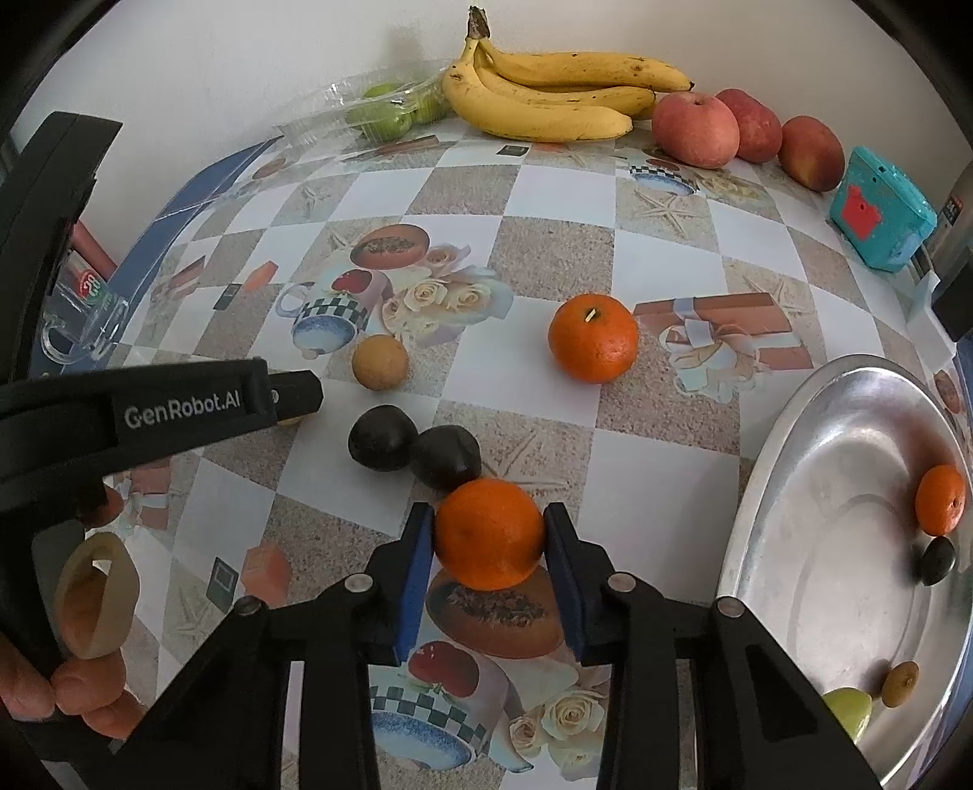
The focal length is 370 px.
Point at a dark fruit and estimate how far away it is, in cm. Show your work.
Position in the image: (383, 434)
Endpoints: (371, 468), (393, 405)
Size in pixels = sqrt((393 - 371)^2 + (468 - 405)^2) = 67 px
Actual size: about 2.6 cm
Depth = focal length * actual size / size in pixels = 370 * 2.6 / 67 = 14.4 cm
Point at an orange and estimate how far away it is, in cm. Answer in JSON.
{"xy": [488, 525], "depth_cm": 10.5}
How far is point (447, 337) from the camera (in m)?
0.173
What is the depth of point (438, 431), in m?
0.131
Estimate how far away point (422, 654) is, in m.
0.119
